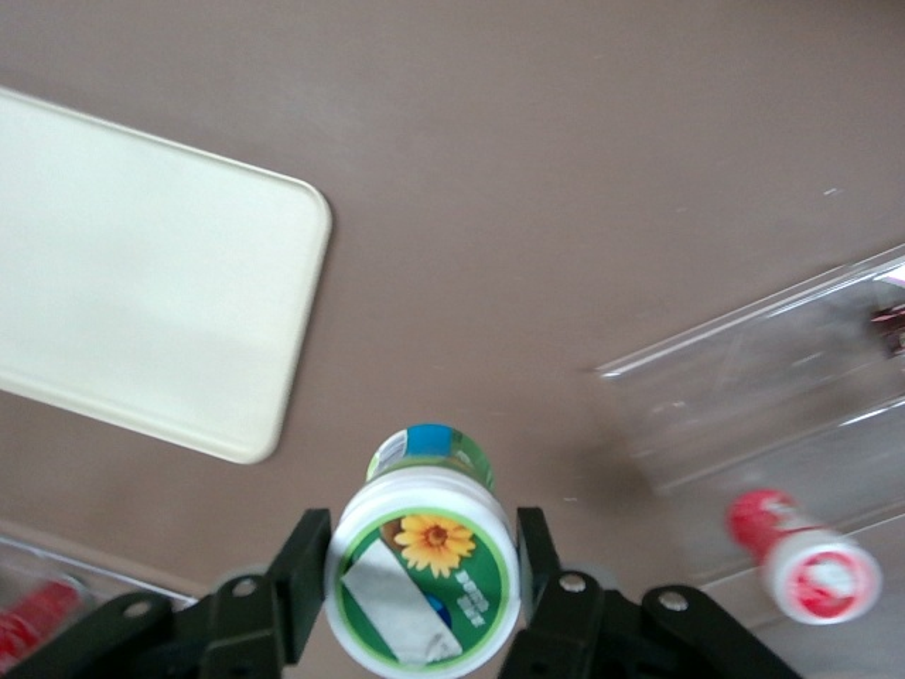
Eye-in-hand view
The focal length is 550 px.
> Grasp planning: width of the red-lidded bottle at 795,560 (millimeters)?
My estimate is 58 millimeters.
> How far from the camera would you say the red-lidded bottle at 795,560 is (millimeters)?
Depth: 325 millimeters.
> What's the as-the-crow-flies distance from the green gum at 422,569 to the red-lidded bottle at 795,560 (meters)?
Estimated: 0.290 meters.
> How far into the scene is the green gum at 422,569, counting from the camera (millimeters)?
141 millimeters from the camera.
